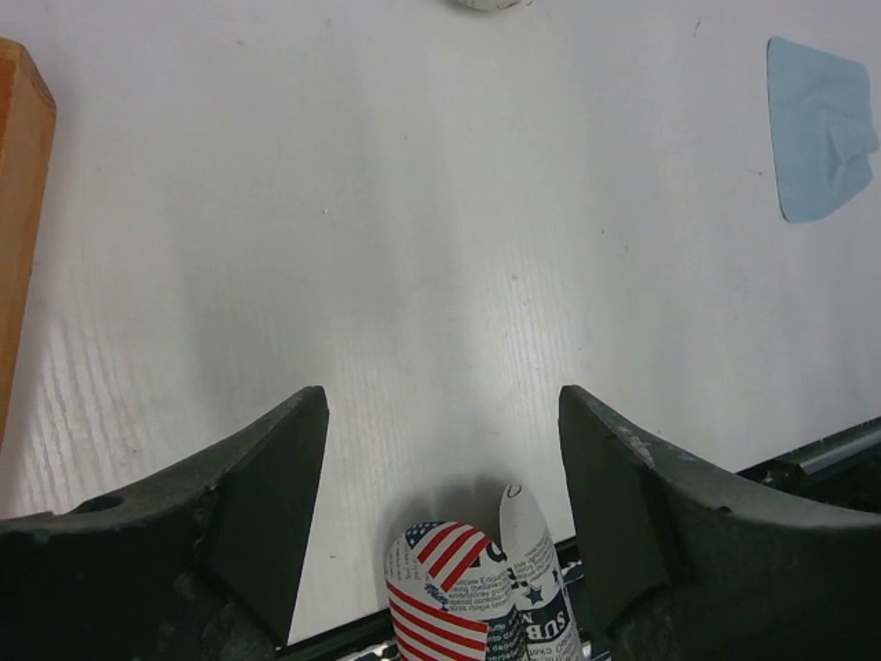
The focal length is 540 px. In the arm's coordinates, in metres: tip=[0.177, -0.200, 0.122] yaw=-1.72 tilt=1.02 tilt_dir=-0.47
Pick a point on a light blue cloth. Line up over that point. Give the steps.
Light blue cloth: at (823, 137)
Where the gripper would land: (335, 386)
Offset right in the image ≈ 0.388 m
Offset up in the image ≈ 0.186 m
Image right, in the arm's axes = (cos(yaw), sin(yaw)) = (cos(-1.72), sin(-1.72)) = (-0.149, -0.989)
Image up, in the arm's axes = (-sin(yaw), cos(yaw)) = (0.989, -0.149)
Move = offset right × image right + offset up × image up = 0.388 × (-0.149, -0.989) + 0.186 × (0.989, -0.149) = (0.126, -0.411) m
Goal = tip + move = (0.177, -0.200) + (0.126, -0.411) = (0.303, -0.611) m
Distance to move = √(0.126² + (-0.411)²) = 0.430 m
Lined up to begin with (within 0.02 m)? 0.430 ≥ 0.02, so no
